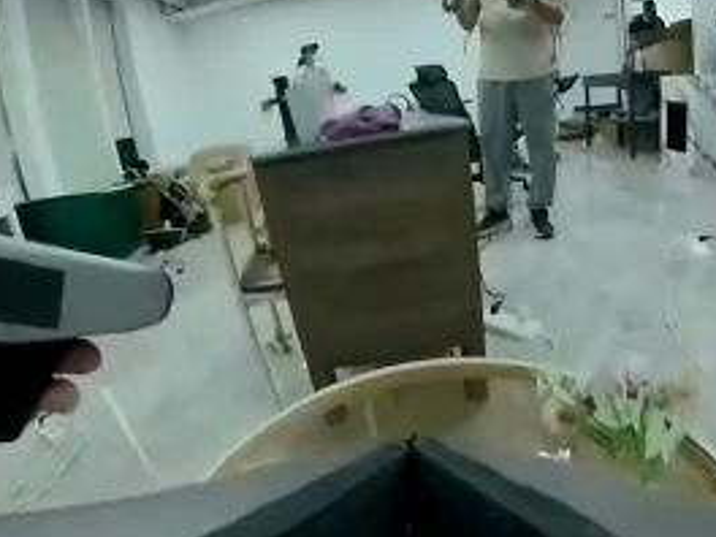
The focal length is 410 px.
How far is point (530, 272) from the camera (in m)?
1.783
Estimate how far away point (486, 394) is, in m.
0.569
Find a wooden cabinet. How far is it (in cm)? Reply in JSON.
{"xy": [364, 256], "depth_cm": 92.2}
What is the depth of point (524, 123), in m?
2.026
